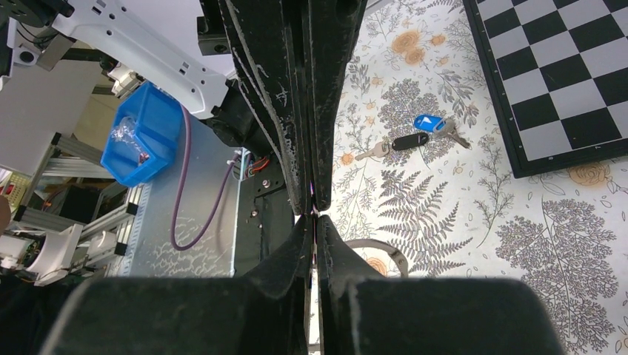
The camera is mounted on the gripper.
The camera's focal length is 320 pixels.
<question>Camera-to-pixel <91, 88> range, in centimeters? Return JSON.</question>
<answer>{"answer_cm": 241.3}</answer>
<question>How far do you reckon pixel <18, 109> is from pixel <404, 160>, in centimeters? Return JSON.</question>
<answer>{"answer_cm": 247.4}</answer>
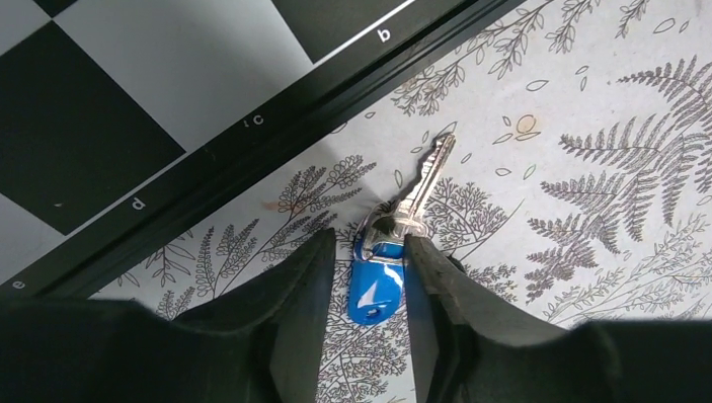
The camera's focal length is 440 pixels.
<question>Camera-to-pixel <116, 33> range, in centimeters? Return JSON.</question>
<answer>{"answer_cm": 8.5}</answer>
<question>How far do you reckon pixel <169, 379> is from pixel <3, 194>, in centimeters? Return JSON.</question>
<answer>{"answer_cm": 8.4}</answer>
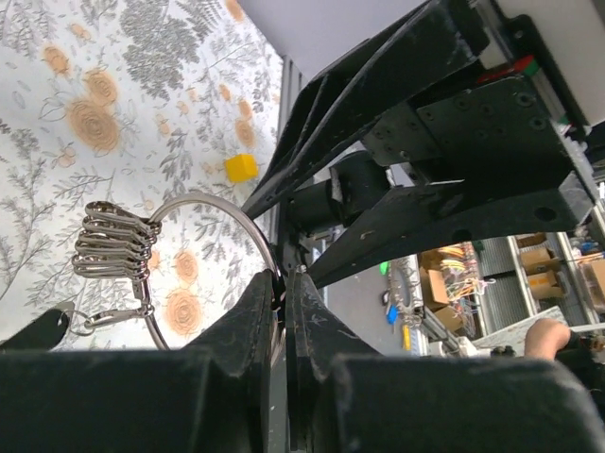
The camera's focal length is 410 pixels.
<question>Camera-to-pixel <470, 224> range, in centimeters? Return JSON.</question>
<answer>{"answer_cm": 16.5}</answer>
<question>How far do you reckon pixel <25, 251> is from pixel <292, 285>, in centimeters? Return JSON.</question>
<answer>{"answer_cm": 21.8}</answer>
